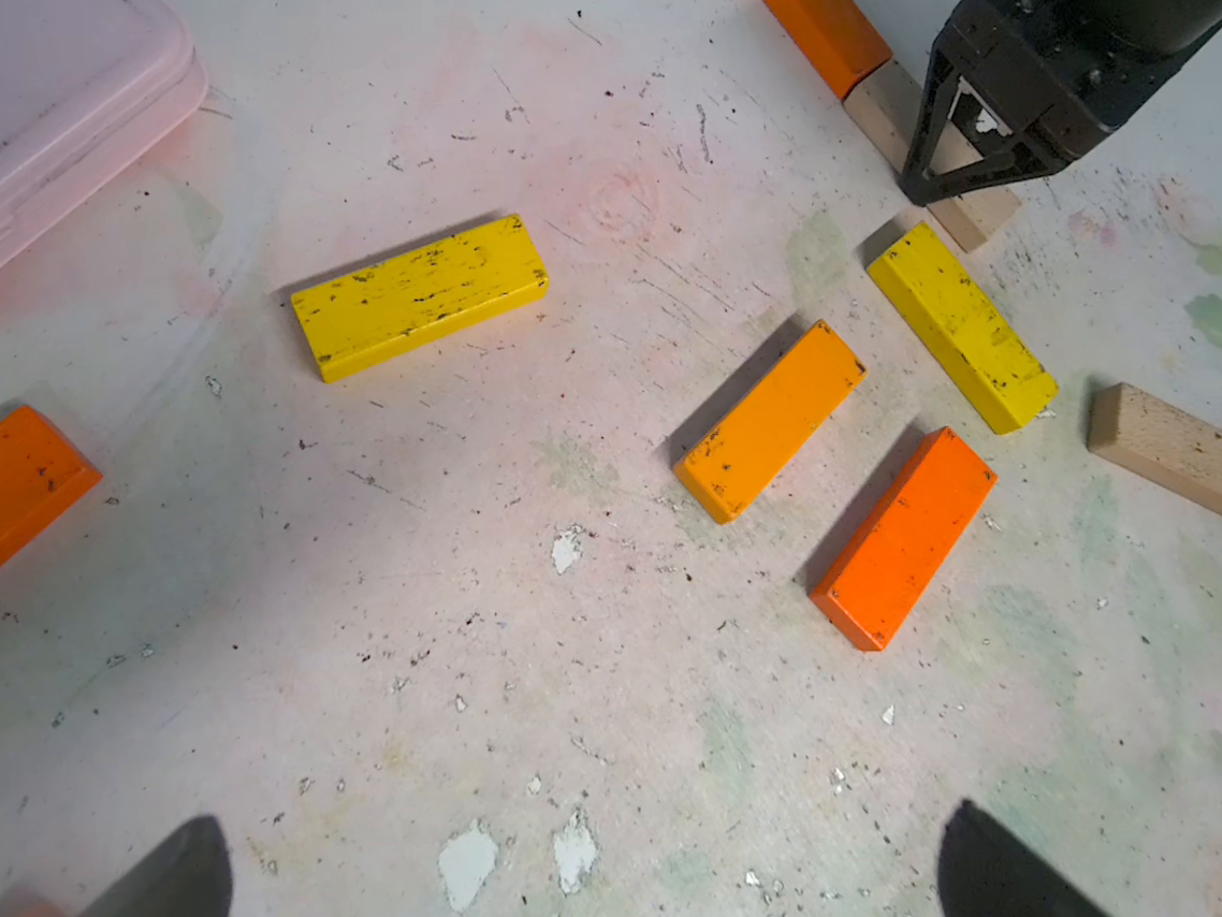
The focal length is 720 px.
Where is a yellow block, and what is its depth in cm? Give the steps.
Position in the image: (446, 286)
Edges: (308, 340), (534, 248)
Size in pixels = √((534 − 308)² + (340 − 248)²) = 244 px
Real size ≈ 8.6 cm
Distance from the camera = focal length × real size ÷ size in pixels = 720 × 8.6 ÷ 244 = 25.4 cm
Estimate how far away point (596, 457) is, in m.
0.272
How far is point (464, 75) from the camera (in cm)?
30.0
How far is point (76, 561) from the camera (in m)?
0.230
